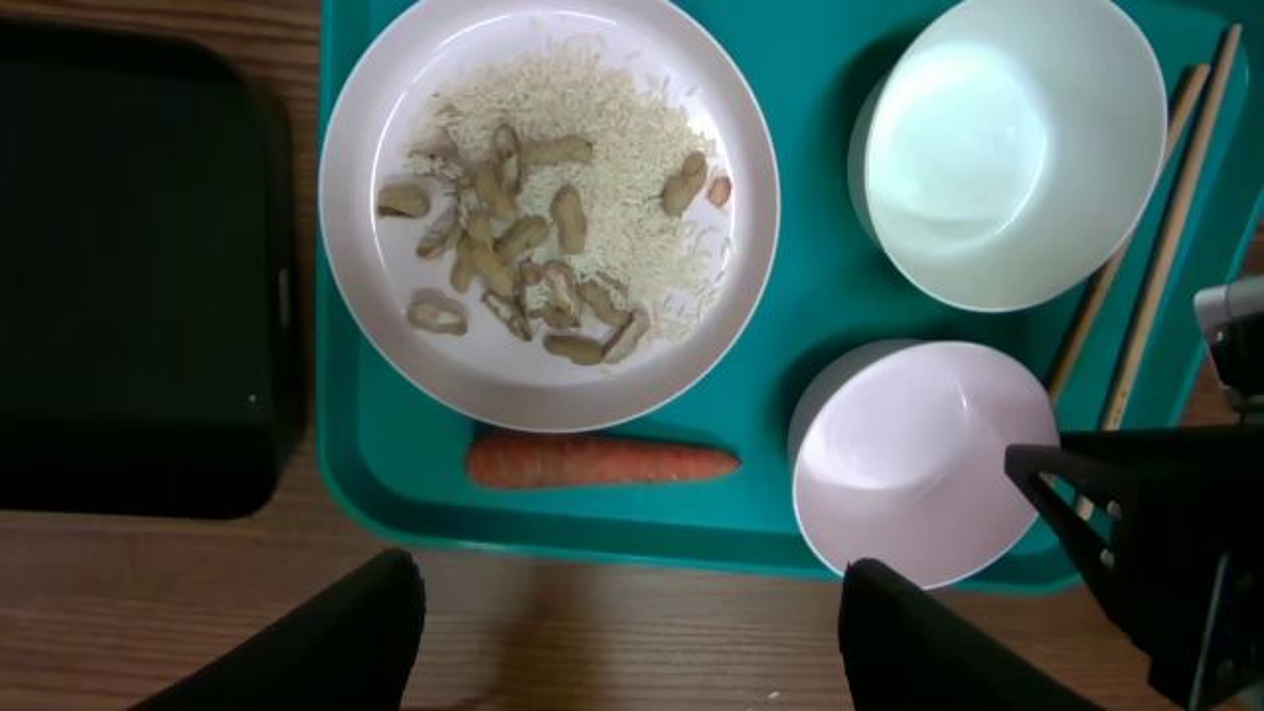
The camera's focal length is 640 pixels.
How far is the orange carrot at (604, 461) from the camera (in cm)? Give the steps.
Physical size: about 12.9 cm
Opposite edges: (467, 461), (739, 461)
Apparent size = 739 - 467 = 272 px
Distance from the camera = focal length * physical size / apparent size = 640 * 12.9 / 272 = 30.4 cm
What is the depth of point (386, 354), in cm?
27.1
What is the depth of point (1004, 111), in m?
0.277
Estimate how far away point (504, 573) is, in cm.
33.2
